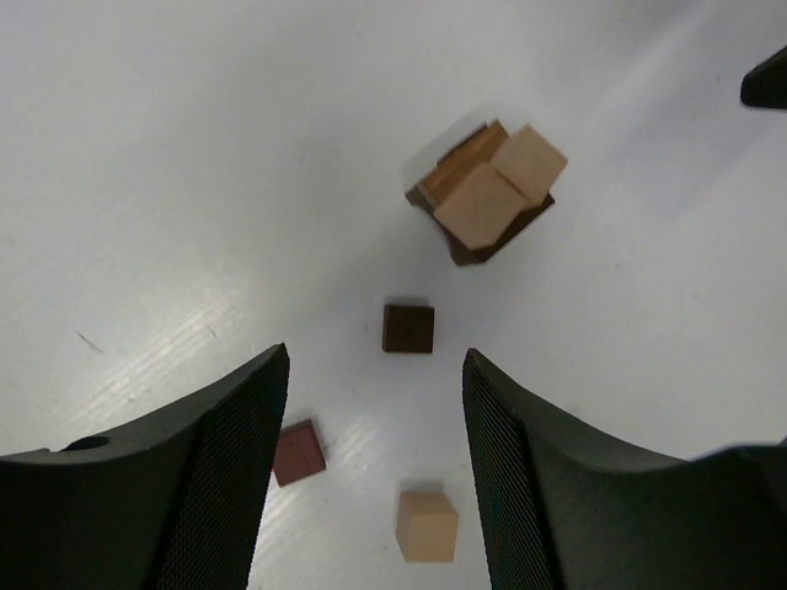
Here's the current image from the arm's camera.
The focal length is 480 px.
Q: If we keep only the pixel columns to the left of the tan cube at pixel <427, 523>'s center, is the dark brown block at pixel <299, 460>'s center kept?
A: yes
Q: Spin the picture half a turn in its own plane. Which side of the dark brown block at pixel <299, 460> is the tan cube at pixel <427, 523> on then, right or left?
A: left
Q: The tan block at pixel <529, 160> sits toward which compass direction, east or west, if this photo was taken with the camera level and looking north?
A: east
